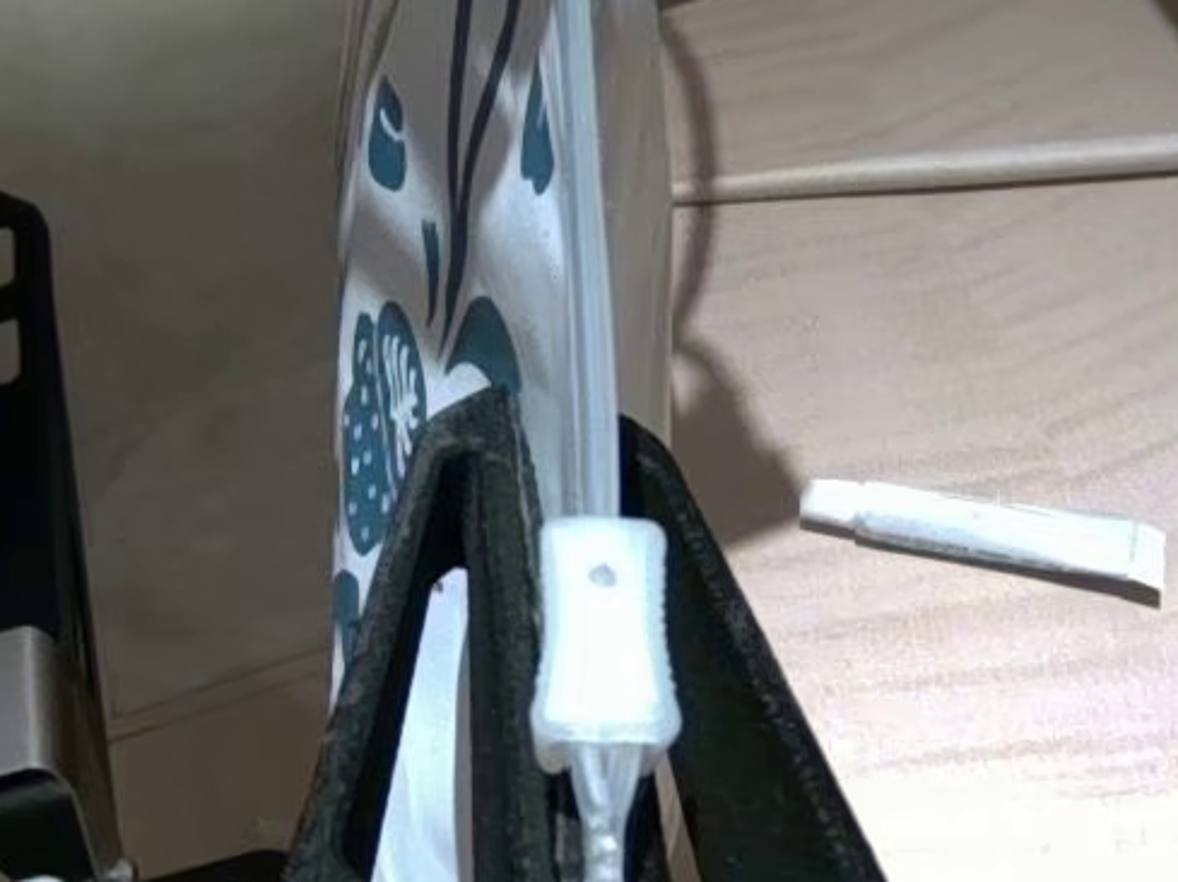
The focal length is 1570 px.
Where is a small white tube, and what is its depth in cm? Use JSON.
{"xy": [926, 521], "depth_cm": 34.1}
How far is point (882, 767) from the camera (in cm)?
32.1
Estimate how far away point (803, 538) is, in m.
0.354
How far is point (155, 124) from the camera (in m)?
1.669
